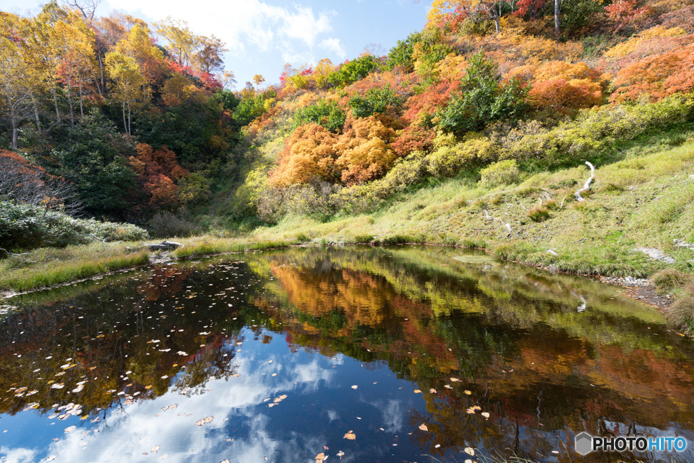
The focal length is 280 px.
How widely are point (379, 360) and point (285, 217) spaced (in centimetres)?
2050

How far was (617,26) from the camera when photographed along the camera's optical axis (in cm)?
2086

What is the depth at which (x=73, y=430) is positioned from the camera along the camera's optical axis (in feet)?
10.5

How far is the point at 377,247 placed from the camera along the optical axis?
49.7ft

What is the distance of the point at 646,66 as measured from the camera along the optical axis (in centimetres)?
1562

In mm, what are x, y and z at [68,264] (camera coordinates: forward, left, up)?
(9648, 9593, -1122)

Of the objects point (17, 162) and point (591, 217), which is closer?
point (591, 217)

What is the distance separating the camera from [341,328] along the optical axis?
564cm

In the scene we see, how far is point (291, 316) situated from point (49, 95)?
30.3 m

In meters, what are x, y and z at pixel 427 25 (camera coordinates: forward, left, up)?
(28.86, -8.35, 21.25)

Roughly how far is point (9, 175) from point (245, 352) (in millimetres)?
20421

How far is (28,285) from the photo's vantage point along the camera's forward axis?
8312 mm

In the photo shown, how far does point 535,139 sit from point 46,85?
35159 mm

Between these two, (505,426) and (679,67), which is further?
(679,67)

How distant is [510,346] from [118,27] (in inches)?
1988

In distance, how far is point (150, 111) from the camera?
93.1 ft

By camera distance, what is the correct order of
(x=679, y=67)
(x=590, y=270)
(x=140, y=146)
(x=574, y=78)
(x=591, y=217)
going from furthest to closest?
(x=140, y=146) > (x=574, y=78) > (x=679, y=67) > (x=591, y=217) > (x=590, y=270)

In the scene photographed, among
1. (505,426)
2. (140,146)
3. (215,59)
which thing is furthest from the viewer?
(215,59)

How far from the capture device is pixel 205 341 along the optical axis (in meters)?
5.20

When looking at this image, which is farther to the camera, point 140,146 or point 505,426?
point 140,146

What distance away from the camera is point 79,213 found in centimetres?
2030

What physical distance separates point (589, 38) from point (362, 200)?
21606 millimetres

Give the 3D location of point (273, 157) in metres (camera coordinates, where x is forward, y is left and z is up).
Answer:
(29.14, 7.66, 7.69)
